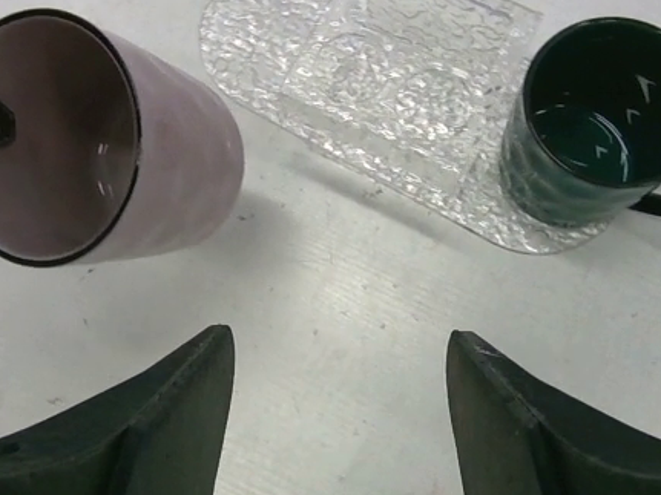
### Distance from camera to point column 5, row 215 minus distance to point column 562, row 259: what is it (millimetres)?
-120 mm

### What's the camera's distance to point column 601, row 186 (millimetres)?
271 mm

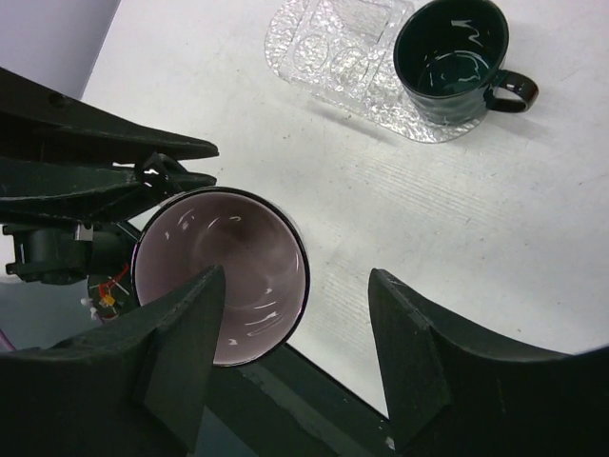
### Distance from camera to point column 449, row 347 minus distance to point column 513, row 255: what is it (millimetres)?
-280 mm

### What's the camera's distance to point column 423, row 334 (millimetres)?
81 mm

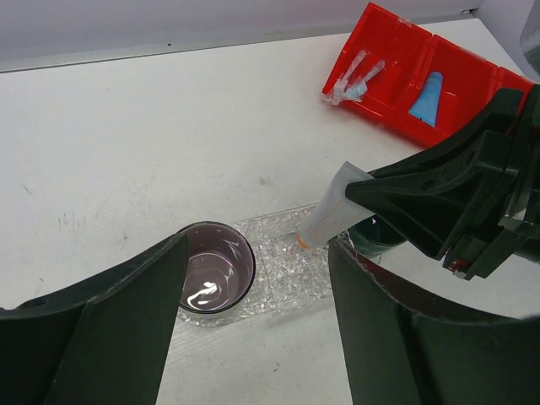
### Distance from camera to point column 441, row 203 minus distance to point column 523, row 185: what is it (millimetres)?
60 mm

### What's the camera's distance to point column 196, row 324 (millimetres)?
372 mm

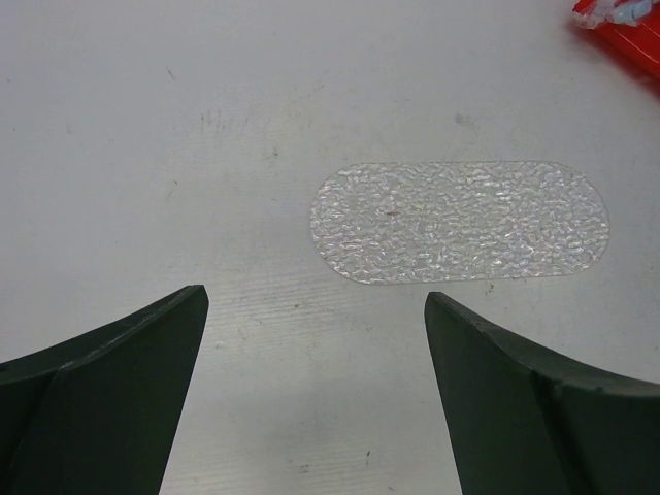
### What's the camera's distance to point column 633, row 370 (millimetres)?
363 mm

